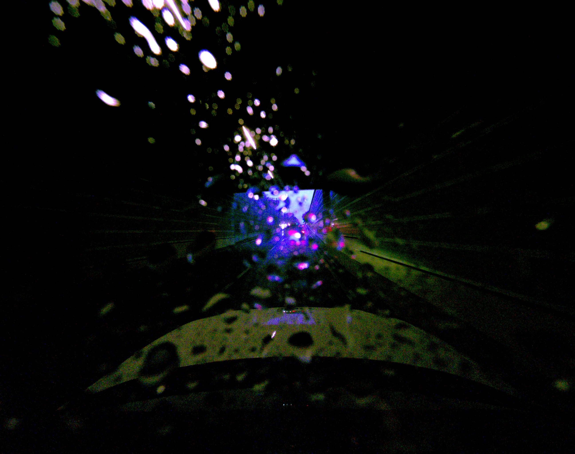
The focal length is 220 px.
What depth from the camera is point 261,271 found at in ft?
24.5

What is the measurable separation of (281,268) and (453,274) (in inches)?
216

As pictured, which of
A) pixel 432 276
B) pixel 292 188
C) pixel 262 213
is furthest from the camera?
pixel 262 213

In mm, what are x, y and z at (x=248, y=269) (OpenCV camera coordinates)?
(-1571, 1584, 7840)

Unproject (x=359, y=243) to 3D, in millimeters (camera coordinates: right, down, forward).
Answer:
(2738, 715, 8640)

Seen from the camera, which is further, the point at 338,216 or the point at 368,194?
the point at 338,216

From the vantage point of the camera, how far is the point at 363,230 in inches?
324

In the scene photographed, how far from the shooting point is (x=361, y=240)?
8.43 m

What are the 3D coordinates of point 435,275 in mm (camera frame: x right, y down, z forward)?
(2595, 895, 3880)

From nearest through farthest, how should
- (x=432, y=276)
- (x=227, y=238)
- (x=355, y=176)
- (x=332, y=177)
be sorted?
(x=432, y=276), (x=355, y=176), (x=332, y=177), (x=227, y=238)

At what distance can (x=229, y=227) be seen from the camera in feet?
59.6

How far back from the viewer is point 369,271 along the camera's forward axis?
700 centimetres

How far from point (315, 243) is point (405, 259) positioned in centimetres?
1464

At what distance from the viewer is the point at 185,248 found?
37.0ft

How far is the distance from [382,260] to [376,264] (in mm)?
535

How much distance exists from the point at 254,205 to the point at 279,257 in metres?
19.7

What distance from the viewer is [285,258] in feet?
34.2

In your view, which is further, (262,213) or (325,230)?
(262,213)

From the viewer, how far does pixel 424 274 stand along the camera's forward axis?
13.9 ft

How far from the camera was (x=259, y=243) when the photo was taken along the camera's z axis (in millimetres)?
20084

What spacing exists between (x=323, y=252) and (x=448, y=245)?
374 inches

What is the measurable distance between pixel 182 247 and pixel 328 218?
1071 cm
